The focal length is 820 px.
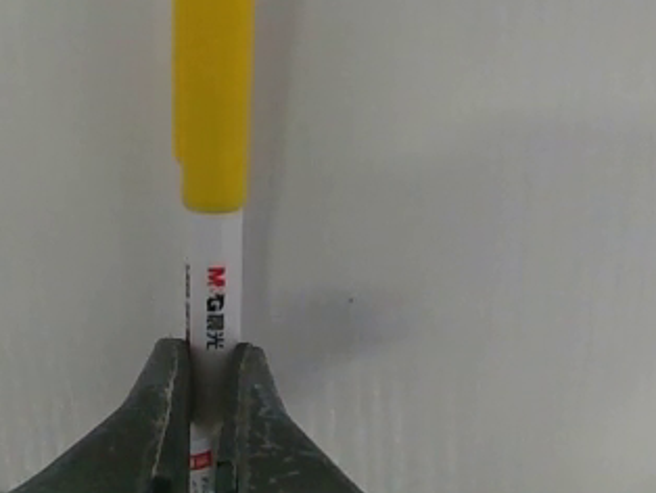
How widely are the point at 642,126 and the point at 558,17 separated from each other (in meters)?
0.031

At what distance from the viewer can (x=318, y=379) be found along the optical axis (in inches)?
6.58

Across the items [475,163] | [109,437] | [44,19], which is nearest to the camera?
[109,437]

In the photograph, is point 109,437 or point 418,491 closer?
point 109,437

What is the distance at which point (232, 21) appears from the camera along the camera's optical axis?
12.5 centimetres

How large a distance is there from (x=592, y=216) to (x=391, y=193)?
4.6 centimetres

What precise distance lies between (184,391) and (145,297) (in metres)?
0.044

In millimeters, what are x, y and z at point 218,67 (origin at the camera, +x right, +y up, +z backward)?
(-17, 28, -126)

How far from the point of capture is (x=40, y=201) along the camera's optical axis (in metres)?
0.143

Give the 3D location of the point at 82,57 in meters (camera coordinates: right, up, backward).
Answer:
(-0.043, 0.033, -0.141)

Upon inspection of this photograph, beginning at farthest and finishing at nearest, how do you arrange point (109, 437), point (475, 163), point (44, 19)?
point (475, 163), point (44, 19), point (109, 437)

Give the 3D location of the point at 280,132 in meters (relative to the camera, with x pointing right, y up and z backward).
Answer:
(-0.009, 0.021, -0.155)

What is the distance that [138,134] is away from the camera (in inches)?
5.78

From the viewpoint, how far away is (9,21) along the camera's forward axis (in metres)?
0.136

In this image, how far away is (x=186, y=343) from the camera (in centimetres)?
13.8

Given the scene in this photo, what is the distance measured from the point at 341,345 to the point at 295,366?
0.010 metres

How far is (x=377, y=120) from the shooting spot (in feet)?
0.527

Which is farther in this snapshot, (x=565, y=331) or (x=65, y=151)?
(x=565, y=331)

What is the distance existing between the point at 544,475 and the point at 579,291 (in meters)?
0.043

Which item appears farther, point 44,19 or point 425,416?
point 425,416

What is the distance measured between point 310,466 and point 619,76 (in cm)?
12.2

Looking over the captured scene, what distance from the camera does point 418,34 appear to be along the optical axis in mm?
160

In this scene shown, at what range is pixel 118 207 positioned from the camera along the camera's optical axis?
5.83 inches
